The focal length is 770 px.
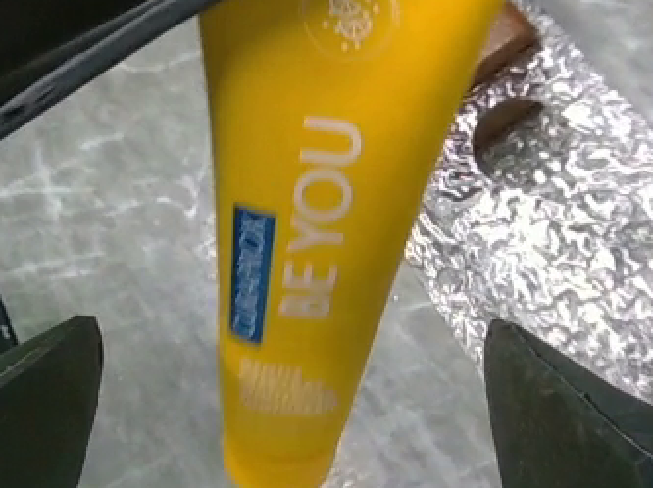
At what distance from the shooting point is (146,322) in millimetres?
390

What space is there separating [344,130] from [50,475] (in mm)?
71

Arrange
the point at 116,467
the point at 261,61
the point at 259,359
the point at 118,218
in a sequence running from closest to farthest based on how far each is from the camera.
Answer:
the point at 261,61 < the point at 259,359 < the point at 116,467 < the point at 118,218

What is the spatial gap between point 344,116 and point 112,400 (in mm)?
306

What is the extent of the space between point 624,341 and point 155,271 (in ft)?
0.741

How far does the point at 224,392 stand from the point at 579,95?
9.91 inches

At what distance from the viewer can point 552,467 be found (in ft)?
0.352

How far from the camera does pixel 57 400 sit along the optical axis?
0.124 metres

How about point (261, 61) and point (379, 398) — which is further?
point (379, 398)

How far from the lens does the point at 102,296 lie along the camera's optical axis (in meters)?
0.401

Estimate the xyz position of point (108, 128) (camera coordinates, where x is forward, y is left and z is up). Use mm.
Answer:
(427, 121, 64)

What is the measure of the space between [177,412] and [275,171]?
275 millimetres

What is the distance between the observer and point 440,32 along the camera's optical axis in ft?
0.359

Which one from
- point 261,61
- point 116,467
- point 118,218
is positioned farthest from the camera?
point 118,218

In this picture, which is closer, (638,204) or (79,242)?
(638,204)

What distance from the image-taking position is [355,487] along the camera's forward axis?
1.114 feet

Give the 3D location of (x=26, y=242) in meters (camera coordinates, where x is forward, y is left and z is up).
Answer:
(0.424, 0.166, 0.001)

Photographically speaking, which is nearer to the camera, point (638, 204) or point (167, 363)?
point (638, 204)

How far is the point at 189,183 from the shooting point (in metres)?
0.403

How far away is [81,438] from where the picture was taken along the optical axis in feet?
0.449

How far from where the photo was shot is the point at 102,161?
422 millimetres

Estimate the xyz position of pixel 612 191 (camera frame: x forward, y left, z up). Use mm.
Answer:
(338, -125, 23)

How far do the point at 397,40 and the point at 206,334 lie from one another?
0.287 metres
